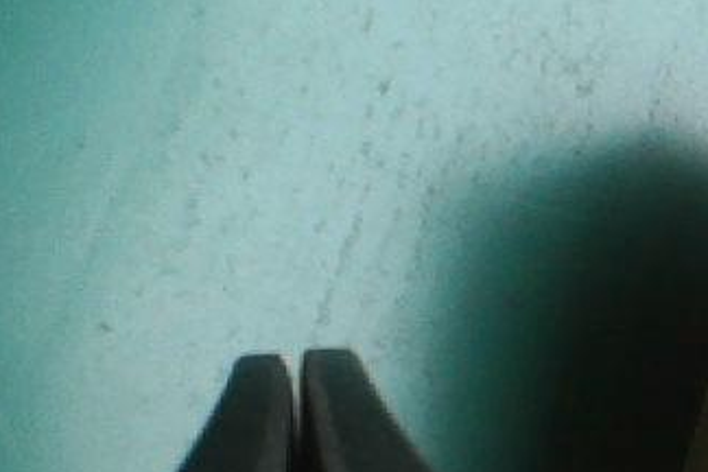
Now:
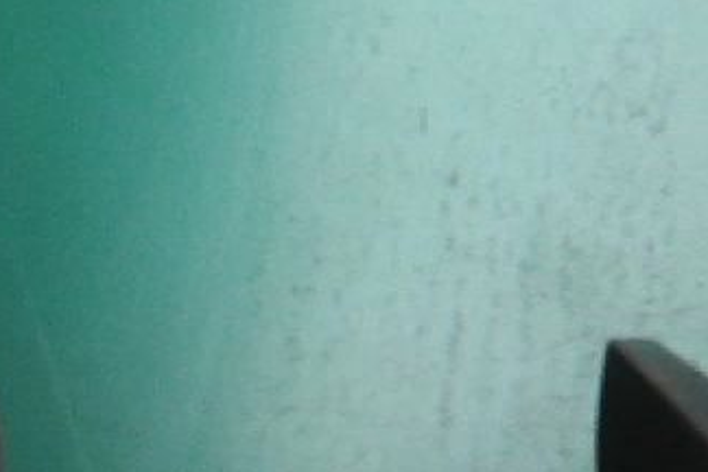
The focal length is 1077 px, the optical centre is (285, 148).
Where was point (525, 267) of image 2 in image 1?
[431, 189]
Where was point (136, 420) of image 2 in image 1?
[15, 247]
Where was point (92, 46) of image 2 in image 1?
out of view
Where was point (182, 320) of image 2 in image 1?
[85, 158]
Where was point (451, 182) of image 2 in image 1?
[380, 89]
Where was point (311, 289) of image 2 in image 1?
[221, 160]
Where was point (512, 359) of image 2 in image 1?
[398, 273]
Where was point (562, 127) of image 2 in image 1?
[498, 64]
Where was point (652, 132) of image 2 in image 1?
[579, 90]
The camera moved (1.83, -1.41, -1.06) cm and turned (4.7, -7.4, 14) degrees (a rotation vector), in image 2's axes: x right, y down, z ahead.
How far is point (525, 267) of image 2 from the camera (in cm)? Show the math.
In image 1: (431, 189)
Lens distortion: small
Corrected for the turn = (431, 189) rotated by (-4.7, 7.4, -14) degrees = (593, 224)
Disparity in x = 593 - 525 = 68 px
Pixels from centre = 593 - 285 = 308 px
Depth = (focal length * move right - pixels from centre * move ahead) / disparity = (1077 * 1.83 - 308 * (-1.06)) / 68 = (1970.91 - (-326.48)) / 68 = 2297.39 / 68 = 33.8 cm
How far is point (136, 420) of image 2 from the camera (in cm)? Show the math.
In image 1: (15, 247)
Lens distortion: small
Corrected for the turn = (15, 247) rotated by (-4.7, 7.4, -14) degrees = (197, 378)
Disparity in x = 197 - 136 = 61 px
Pixels from centre = 197 - 285 = -88 px
Depth = (focal length * move right - pixels from centre * move ahead) / disparity = (1077 * 1.83 - (-88) * (-1.06)) / 61 = (1970.91 - 93.28) / 61 = 1877.63 / 61 = 30.8 cm
